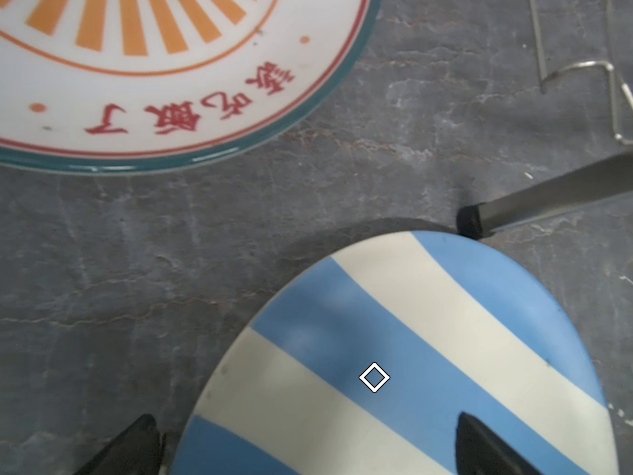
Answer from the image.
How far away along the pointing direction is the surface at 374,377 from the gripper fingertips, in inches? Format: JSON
{"answer_in": 1.0}

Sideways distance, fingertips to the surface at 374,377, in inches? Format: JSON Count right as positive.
{"right_in": 1.0}

